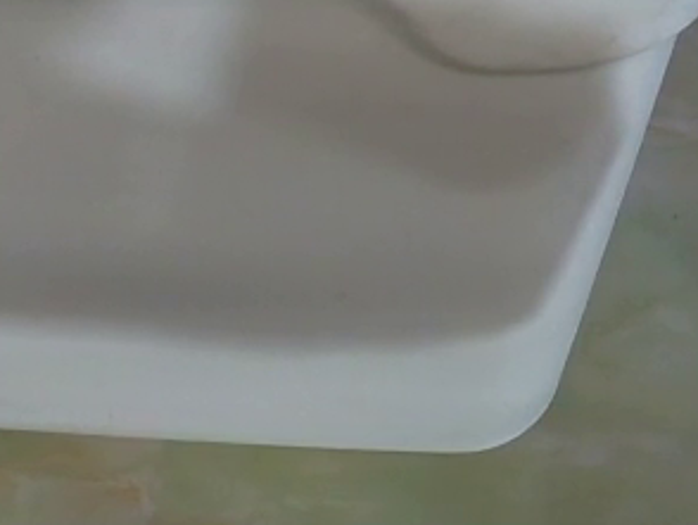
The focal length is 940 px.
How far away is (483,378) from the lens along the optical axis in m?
0.159

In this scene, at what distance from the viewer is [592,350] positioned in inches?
7.99

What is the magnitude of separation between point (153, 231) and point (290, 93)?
0.117ft

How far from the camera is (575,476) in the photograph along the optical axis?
18.4cm

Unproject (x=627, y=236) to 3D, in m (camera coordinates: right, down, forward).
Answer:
(0.066, -0.006, 0.224)

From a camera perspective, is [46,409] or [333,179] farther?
[46,409]

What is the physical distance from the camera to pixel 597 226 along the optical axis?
0.133 metres

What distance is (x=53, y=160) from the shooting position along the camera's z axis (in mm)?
121

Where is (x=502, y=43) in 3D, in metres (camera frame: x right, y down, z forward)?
(0.016, -0.023, 0.099)

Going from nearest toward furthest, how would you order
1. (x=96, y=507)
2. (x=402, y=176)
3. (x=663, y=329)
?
1. (x=402, y=176)
2. (x=96, y=507)
3. (x=663, y=329)

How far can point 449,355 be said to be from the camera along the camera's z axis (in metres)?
0.153

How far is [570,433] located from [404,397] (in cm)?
4.4

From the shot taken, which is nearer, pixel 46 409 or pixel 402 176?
pixel 402 176

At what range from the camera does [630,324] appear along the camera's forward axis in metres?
0.207

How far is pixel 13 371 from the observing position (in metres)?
0.170

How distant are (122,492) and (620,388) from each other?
0.104 m

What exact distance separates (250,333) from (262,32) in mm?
64

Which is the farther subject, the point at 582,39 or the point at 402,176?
the point at 402,176

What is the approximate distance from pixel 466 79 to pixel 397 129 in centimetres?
1.1

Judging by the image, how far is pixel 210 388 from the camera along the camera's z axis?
169mm

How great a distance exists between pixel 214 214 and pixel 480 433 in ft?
0.243

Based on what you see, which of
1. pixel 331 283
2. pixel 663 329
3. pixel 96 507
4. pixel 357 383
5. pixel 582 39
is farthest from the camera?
pixel 663 329

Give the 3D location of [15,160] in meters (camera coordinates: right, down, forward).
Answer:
(-0.044, -0.014, 0.122)
